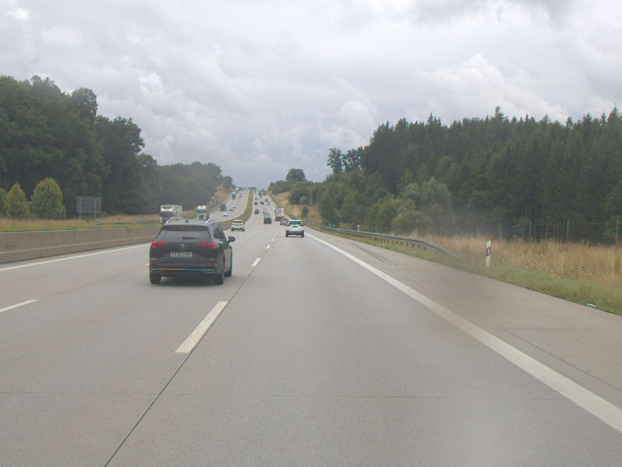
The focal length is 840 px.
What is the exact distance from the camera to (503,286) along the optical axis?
65.7 feet

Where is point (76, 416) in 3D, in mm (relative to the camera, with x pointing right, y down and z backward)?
(-1815, 1348, -6505)

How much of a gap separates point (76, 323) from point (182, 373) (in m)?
4.43

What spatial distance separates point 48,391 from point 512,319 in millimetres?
8118

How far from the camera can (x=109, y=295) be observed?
1673cm

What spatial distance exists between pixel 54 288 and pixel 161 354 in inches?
368

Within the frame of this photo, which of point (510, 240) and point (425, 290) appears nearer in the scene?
point (425, 290)

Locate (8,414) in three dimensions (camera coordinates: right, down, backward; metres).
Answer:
(-2.37, 1.35, -6.57)

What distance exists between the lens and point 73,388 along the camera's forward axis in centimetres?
752

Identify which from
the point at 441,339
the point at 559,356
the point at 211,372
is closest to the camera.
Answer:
the point at 211,372

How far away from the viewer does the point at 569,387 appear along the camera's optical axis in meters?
7.95

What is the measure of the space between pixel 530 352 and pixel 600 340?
1.65 m

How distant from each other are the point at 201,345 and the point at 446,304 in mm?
6575

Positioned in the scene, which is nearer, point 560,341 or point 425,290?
point 560,341

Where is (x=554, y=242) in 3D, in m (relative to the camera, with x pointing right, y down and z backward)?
(10.40, 0.39, -36.02)

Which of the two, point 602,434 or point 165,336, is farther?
point 165,336

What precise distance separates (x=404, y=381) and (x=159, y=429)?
279 cm

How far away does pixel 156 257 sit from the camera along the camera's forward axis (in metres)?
16.7

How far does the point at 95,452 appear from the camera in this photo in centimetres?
552

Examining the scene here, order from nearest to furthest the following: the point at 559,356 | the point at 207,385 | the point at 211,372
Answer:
the point at 207,385 → the point at 211,372 → the point at 559,356

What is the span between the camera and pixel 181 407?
6879mm

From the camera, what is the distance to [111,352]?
31.7 ft

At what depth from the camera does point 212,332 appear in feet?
37.9
